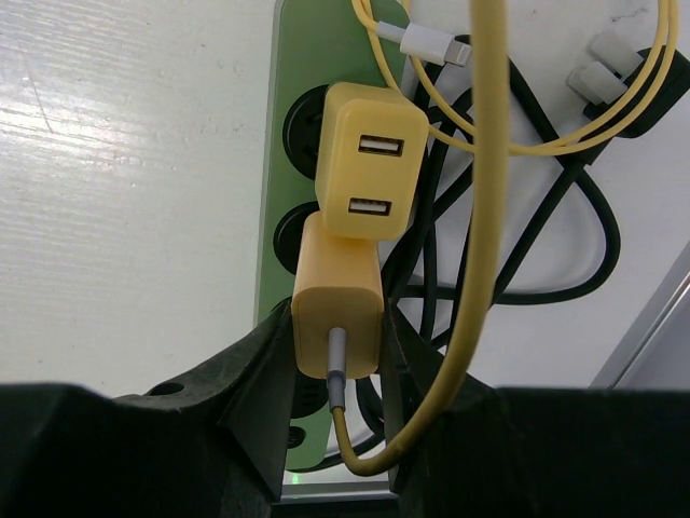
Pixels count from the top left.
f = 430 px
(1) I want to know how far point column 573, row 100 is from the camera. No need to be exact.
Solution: 20 centimeters
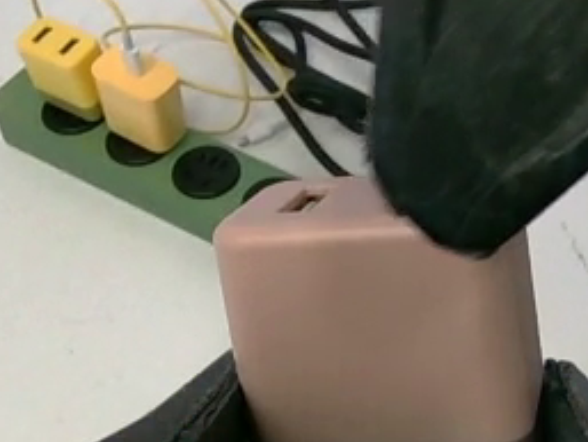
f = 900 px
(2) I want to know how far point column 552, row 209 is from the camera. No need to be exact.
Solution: 52 centimeters
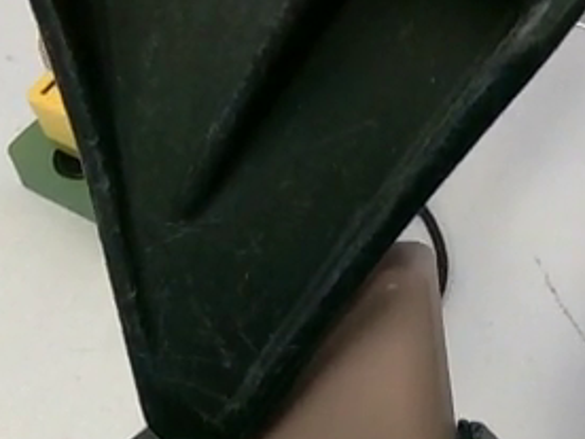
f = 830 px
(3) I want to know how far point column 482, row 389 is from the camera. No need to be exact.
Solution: 45 centimeters
